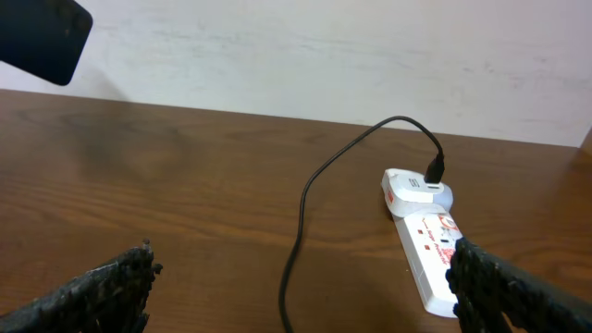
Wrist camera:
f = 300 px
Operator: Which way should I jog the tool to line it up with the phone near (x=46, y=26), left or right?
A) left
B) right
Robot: A) left
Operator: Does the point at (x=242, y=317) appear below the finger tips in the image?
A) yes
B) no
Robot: A) yes
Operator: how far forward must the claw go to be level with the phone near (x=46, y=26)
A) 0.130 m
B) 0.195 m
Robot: B) 0.195 m
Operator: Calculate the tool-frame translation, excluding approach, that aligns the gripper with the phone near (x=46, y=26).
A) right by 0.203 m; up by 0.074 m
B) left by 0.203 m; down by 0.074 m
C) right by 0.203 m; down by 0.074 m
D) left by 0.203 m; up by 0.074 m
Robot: D) left by 0.203 m; up by 0.074 m
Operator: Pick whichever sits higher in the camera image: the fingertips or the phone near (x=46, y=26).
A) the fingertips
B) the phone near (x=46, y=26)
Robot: B) the phone near (x=46, y=26)
